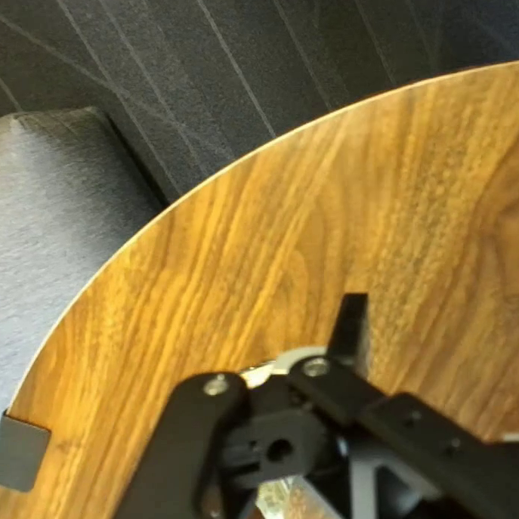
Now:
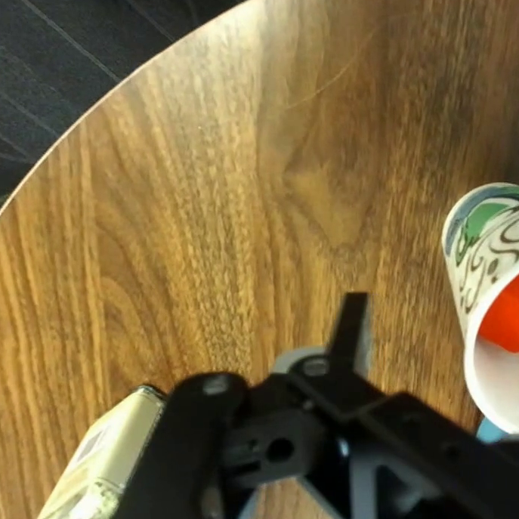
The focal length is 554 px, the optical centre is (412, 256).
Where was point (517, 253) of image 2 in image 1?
out of view
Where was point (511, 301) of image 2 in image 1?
out of view
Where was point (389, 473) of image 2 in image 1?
on the gripper
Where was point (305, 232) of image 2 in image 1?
[491, 272]
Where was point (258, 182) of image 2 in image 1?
[473, 214]
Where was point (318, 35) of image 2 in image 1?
out of view
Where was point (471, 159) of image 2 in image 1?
out of view
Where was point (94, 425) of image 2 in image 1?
hidden
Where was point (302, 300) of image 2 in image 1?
[457, 331]
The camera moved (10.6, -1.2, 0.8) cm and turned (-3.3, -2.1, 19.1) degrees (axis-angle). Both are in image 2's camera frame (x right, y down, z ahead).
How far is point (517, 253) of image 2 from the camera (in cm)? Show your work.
In image 1: out of view, so can't triangulate
Depth by eye ≈ 19.8 cm
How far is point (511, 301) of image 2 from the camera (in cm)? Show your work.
In image 1: out of view, so can't triangulate
Depth by eye ≈ 22.2 cm
